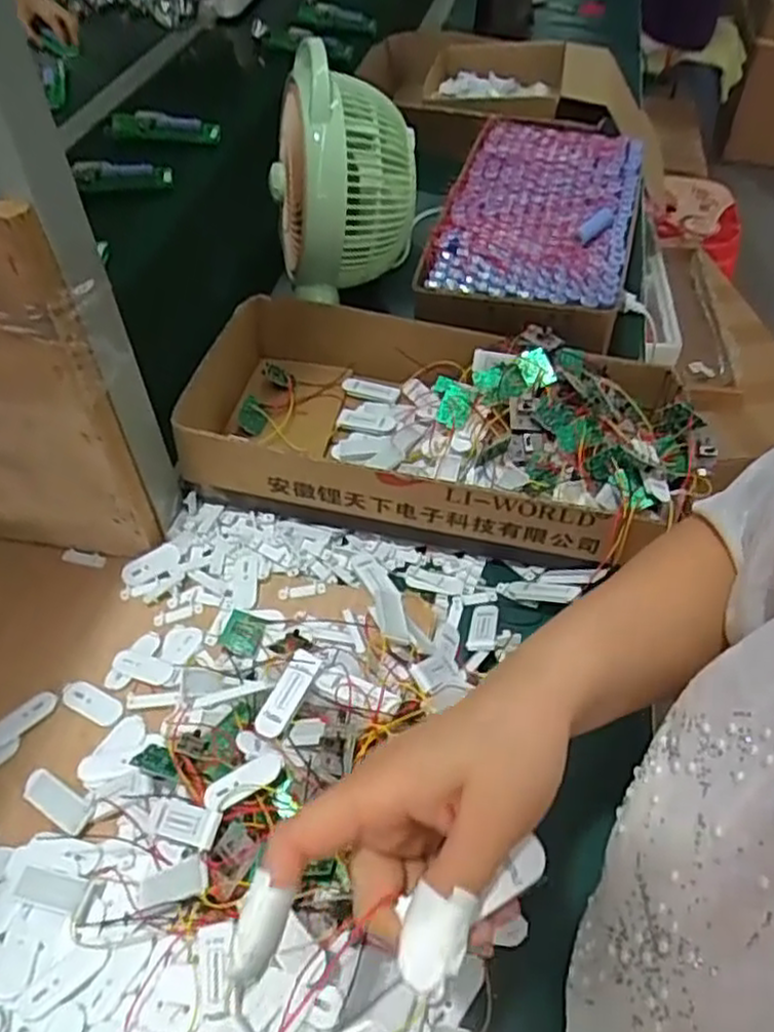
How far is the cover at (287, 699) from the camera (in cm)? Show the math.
Edges: (311, 653), (262, 737)
Actual size ≈ 6.3 cm
Apparent size = √((311 − 262)² + (737 − 653)²) = 97 px
Focal length ≈ 740 px
Depth = focal length × actual size ÷ apparent size = 740 × 6.3 ÷ 97 = 48.1 cm
